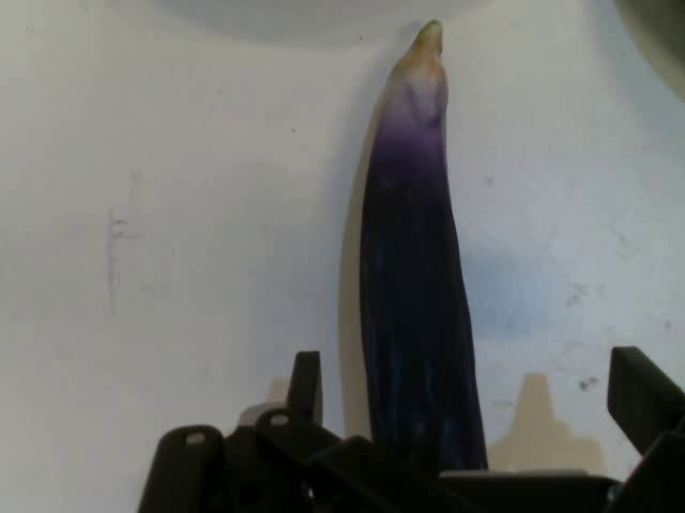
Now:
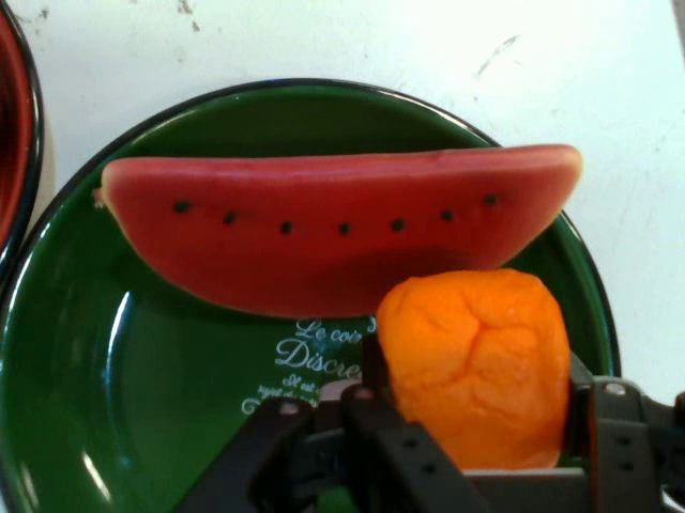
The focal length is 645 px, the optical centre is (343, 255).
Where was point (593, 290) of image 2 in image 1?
out of view
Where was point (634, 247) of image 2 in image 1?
out of view
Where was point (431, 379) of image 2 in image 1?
out of view
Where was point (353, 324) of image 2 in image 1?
out of view
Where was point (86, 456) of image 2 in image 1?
out of view
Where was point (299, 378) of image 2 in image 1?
out of view
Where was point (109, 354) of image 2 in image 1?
out of view
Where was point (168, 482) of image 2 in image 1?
out of view
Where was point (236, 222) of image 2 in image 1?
out of view
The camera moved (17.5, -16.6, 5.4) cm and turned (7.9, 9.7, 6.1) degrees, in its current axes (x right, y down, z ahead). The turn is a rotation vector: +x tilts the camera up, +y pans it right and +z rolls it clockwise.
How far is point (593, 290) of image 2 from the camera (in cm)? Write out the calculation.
Match in image 1: out of view, so can't triangulate
Depth ≈ 24.6 cm
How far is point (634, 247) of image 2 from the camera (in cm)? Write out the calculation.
Match in image 1: out of view, so can't triangulate
Depth ≈ 28.5 cm
